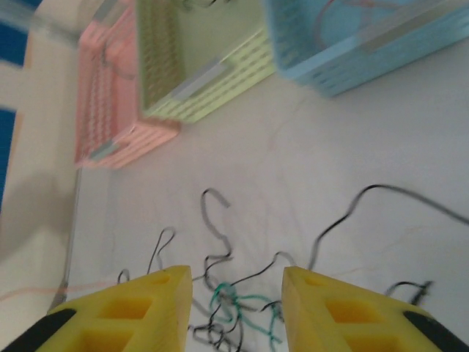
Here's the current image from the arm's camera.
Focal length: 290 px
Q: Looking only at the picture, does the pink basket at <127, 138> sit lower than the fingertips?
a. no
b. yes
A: a. no
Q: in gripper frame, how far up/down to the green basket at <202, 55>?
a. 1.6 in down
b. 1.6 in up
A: b. 1.6 in up
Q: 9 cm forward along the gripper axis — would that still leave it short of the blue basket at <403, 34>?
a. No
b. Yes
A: b. Yes
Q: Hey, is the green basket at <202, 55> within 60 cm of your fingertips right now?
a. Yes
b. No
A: a. Yes
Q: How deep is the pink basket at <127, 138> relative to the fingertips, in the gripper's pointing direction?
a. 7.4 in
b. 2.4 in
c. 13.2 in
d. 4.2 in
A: c. 13.2 in
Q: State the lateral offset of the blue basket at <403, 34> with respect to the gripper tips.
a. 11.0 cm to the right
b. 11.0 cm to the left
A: a. 11.0 cm to the right
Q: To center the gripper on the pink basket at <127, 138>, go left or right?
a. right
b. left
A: b. left
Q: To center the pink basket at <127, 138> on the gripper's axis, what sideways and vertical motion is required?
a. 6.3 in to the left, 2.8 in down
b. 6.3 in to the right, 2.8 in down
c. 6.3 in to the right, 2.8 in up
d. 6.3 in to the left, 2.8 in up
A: a. 6.3 in to the left, 2.8 in down
